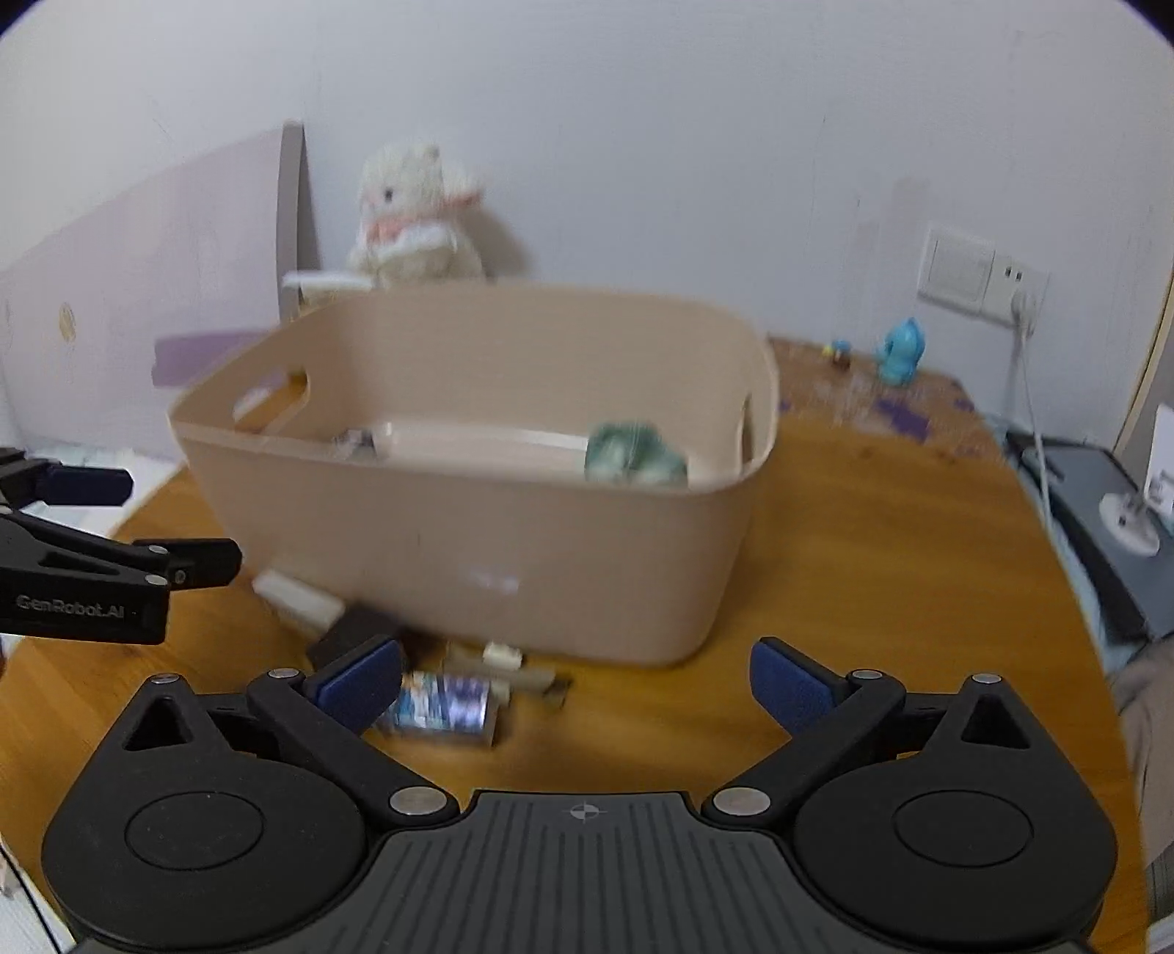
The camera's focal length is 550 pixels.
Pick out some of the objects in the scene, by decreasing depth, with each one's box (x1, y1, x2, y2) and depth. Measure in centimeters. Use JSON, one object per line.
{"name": "white plush toy", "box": [283, 144, 484, 301], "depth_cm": 50.0}
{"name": "blue toy figurine", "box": [876, 318, 925, 386], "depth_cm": 48.0}
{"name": "white wall socket", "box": [918, 226, 1049, 334], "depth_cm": 46.6}
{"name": "white power plug", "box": [1010, 284, 1051, 538], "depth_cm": 44.8}
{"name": "beige plastic storage bin", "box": [171, 284, 777, 665], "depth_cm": 38.8}
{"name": "green cloth", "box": [585, 422, 688, 484], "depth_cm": 31.2}

